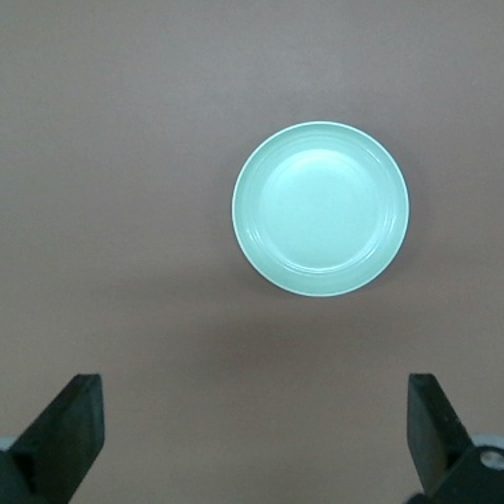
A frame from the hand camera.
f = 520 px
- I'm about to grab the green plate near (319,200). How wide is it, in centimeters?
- 19.6 centimeters.
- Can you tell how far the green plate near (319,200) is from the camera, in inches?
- 23.5 inches.
